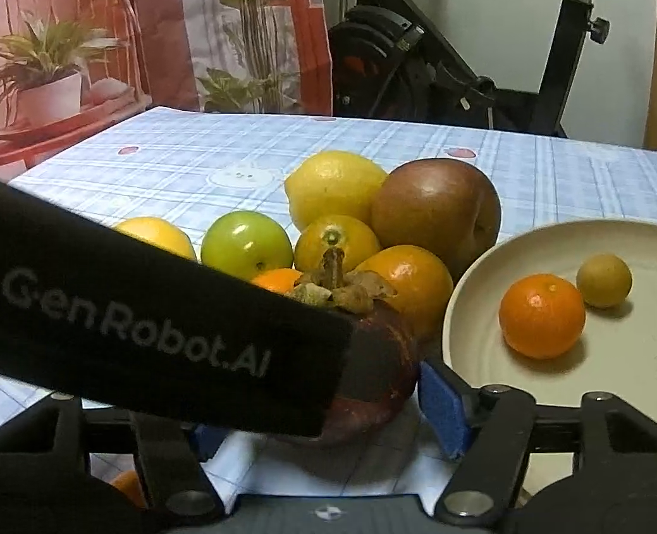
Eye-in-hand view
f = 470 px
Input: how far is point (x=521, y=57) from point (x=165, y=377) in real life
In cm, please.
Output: My estimate is 135.7 centimeters.
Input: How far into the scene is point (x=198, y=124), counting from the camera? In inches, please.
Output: I'd say 21.1 inches.
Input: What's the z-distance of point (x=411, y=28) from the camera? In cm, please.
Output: Looks like 106.4 centimeters.
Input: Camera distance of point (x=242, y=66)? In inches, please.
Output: About 41.0 inches.
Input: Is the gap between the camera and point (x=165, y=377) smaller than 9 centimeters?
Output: Yes.
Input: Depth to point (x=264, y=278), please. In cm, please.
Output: Maybe 20.6 centimeters.
